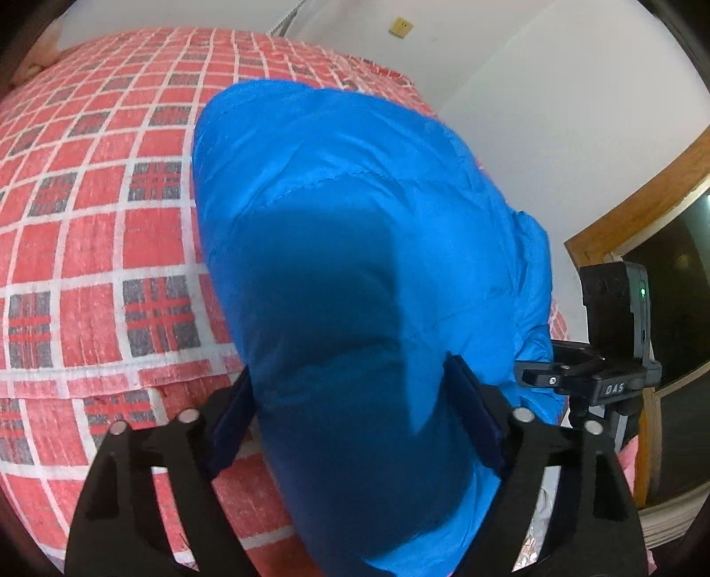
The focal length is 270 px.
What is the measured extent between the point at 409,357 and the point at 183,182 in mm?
188

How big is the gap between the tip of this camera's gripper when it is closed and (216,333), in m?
0.075

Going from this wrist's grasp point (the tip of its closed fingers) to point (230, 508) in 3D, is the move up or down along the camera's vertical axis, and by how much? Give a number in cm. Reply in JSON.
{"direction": "down", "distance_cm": 7.0}

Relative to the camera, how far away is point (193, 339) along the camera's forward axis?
0.123m

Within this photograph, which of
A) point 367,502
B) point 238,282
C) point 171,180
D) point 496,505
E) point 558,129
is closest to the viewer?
point 496,505

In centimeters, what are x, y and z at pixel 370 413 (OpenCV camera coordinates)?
(0.5, 4.0, 8.2)

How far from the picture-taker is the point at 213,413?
2.74 inches

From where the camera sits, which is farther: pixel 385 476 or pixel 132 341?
pixel 132 341

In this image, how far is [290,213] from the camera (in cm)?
10.0

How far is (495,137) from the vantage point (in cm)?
107.1

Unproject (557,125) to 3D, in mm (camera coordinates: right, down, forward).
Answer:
(903, -742, 794)

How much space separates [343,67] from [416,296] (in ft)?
2.003

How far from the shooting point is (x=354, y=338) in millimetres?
90

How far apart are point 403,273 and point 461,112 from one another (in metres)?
1.539

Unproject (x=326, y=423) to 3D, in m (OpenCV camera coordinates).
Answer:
(-0.010, 0.043, 0.081)

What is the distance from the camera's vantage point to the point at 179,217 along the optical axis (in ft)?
0.478

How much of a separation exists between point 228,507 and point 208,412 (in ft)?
0.233

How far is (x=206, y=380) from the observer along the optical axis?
0.384 ft

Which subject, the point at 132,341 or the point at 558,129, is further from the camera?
the point at 558,129

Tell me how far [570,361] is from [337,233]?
0.232 m

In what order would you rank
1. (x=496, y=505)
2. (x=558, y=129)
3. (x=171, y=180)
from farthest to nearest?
(x=558, y=129)
(x=171, y=180)
(x=496, y=505)

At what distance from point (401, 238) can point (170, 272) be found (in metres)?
0.126

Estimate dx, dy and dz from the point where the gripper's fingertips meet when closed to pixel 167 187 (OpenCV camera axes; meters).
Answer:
(-0.133, -0.108, 0.019)

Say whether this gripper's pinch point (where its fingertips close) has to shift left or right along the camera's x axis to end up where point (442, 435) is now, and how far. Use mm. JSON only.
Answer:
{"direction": "right", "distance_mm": 32}

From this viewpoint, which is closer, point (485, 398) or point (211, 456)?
point (211, 456)

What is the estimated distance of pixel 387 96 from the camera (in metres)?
0.473

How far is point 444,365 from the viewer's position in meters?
0.102
